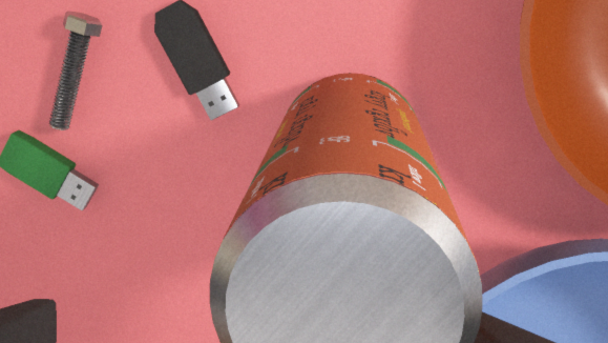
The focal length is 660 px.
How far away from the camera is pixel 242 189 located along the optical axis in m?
0.26

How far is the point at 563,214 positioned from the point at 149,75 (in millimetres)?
168

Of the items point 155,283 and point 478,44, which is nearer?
point 478,44

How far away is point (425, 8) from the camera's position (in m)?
0.24

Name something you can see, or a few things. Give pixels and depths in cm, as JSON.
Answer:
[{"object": "USB stick", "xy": [45, 169], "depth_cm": 25.7}, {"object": "can", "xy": [347, 237], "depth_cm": 12.0}, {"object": "bolt", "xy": [72, 66], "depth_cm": 24.3}, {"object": "plug", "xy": [195, 57], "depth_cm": 24.0}]

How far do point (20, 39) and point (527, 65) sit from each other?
18.5 centimetres

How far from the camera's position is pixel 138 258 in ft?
0.90

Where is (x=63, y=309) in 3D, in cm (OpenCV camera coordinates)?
(-10.4, 6.0, 28.4)

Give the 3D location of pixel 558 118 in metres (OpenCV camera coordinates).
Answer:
(0.086, -0.018, 0.224)

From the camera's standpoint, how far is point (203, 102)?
24.6 centimetres

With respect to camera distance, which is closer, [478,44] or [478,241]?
[478,44]

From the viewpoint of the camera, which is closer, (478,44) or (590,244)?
(590,244)

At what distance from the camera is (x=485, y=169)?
9.90 inches

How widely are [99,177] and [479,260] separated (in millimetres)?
156

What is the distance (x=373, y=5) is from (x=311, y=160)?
0.12 metres

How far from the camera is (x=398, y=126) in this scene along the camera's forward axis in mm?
171

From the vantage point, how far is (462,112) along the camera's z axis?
246mm

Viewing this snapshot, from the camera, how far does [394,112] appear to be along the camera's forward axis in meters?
0.19
